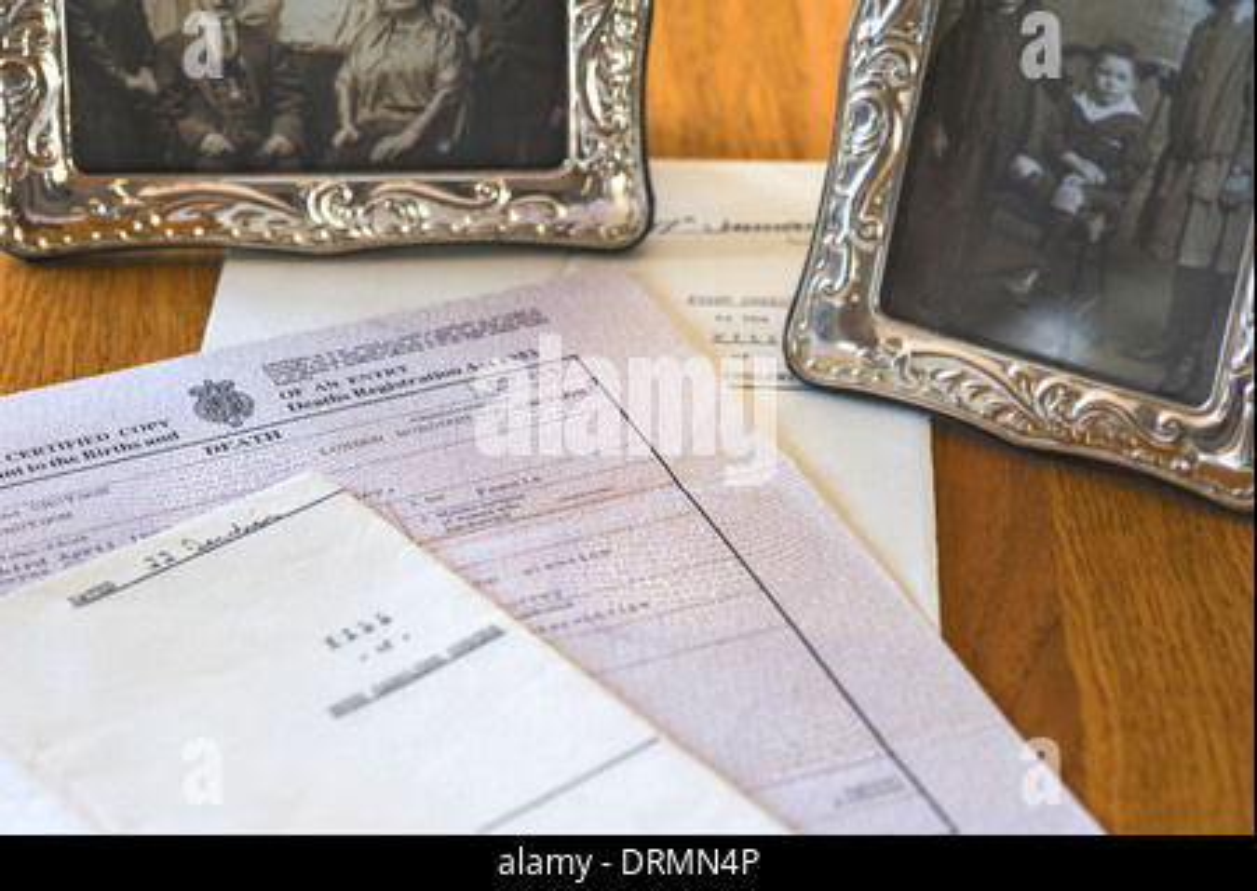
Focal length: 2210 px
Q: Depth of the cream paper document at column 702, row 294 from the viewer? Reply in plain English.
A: The cream paper document at column 702, row 294 appears at a camera distance of 0.623 metres.
